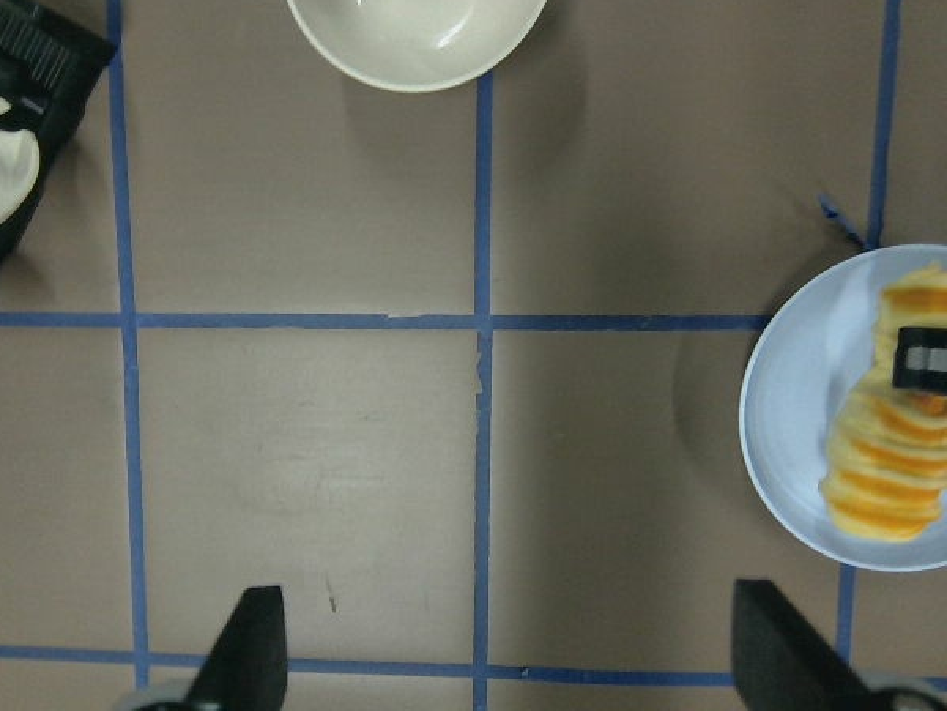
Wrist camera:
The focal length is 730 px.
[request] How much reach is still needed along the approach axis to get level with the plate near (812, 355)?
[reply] 30.7cm
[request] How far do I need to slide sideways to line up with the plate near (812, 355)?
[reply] right by 21.6cm
